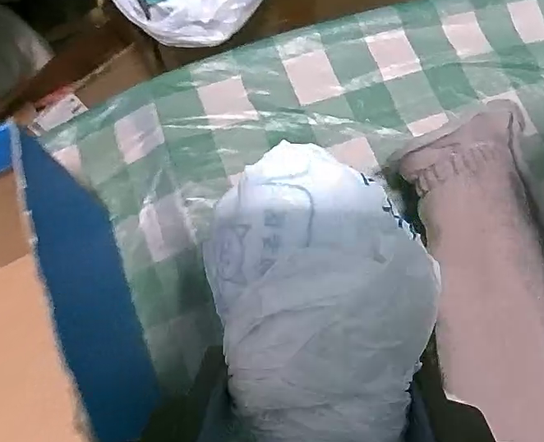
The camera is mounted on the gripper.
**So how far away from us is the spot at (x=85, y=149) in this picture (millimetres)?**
318 mm

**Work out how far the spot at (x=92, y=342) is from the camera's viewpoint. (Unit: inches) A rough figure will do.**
8 in

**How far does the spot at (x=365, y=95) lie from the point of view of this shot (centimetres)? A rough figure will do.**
32 cm

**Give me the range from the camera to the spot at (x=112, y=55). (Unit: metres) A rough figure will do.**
0.66 m

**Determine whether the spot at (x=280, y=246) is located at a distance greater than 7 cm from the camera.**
yes

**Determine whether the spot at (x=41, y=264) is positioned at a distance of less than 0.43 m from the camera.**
yes

